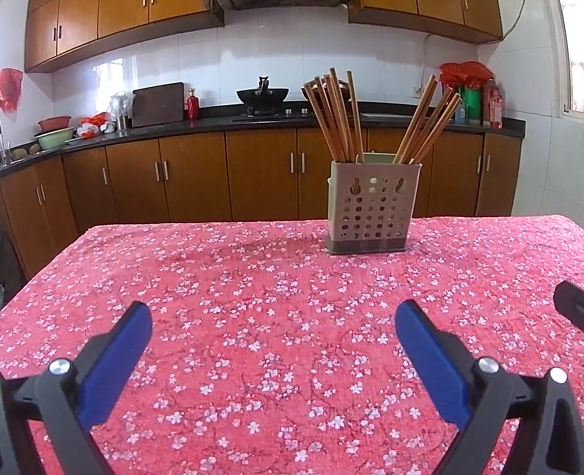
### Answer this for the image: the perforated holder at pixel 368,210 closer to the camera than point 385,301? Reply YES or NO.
NO.

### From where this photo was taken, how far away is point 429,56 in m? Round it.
1.76 m.

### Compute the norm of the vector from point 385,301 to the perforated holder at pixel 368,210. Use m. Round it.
0.14 m.

